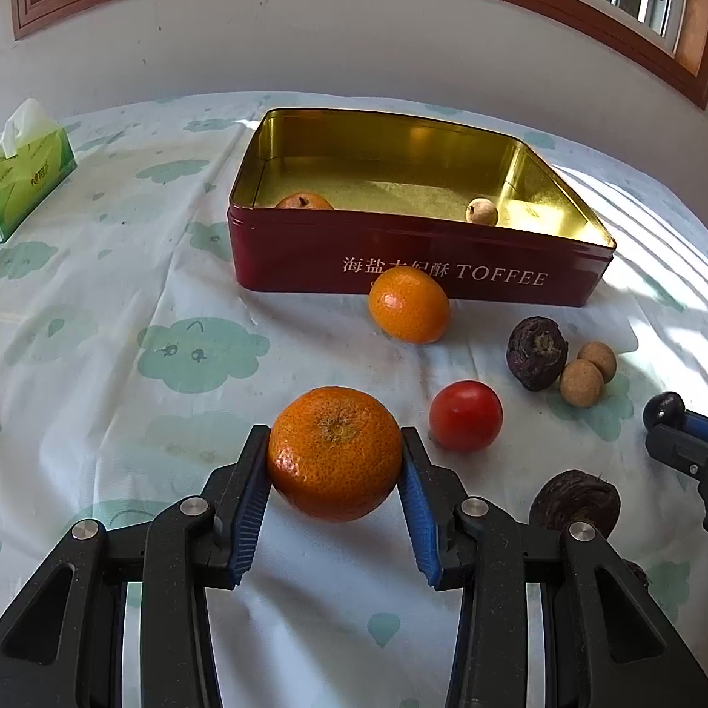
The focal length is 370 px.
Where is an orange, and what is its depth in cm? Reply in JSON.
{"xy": [335, 441], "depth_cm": 9.7}
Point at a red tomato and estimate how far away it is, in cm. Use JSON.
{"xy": [467, 410], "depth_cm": 13.2}
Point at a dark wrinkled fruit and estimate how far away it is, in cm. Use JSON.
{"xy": [537, 350], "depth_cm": 16.2}
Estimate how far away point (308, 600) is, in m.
0.106
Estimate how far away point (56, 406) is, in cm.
14.3
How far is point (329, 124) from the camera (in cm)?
28.4
